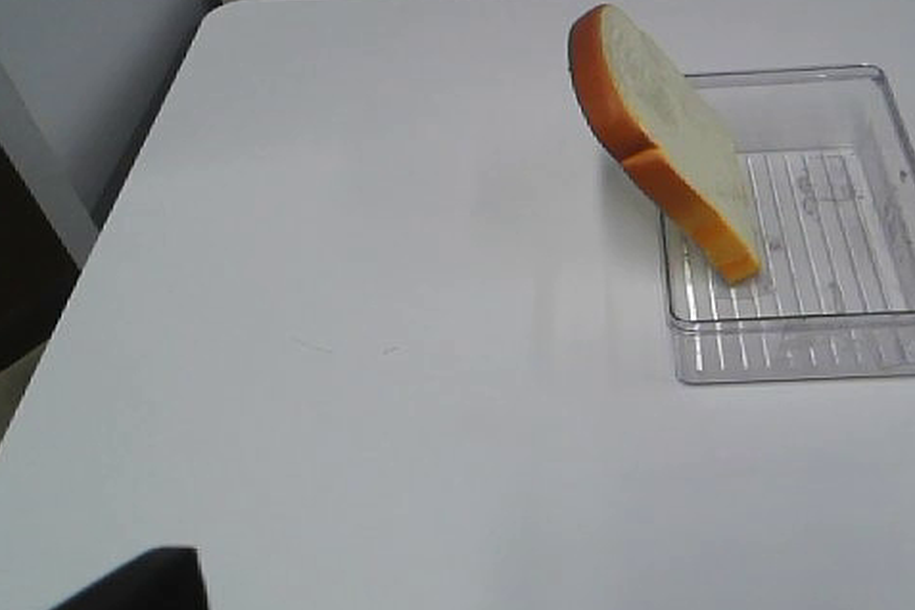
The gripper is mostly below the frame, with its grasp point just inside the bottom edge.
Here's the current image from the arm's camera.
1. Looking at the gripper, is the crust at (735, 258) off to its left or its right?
right
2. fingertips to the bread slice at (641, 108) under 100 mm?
No.
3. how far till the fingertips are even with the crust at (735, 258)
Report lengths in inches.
14.2
